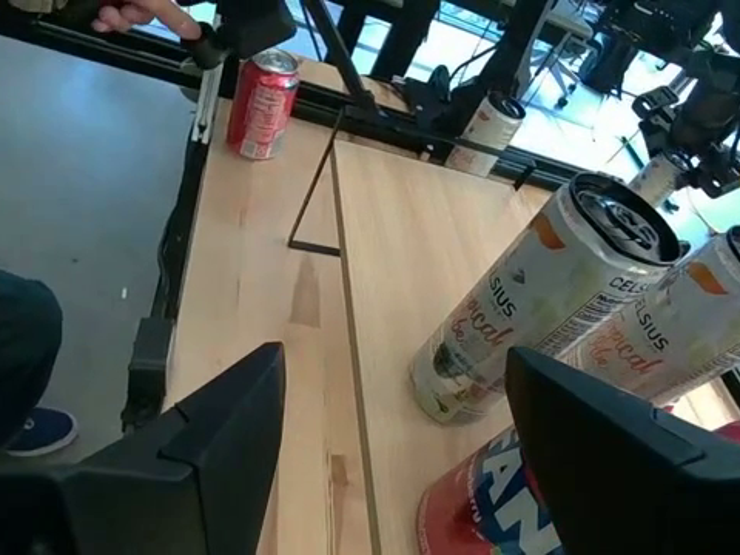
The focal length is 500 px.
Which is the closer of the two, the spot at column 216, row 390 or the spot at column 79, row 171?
The spot at column 216, row 390
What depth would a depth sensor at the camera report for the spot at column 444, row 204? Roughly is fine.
Roughly 450 millimeters
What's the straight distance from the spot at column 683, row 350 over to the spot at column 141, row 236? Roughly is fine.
Roughly 1558 millimeters
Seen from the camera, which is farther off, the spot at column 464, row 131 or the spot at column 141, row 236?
The spot at column 141, row 236
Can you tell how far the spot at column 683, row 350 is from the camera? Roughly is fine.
Roughly 258 millimeters
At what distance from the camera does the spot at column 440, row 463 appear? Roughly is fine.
Roughly 282 millimeters
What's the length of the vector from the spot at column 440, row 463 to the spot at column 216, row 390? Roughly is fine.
Roughly 230 millimeters
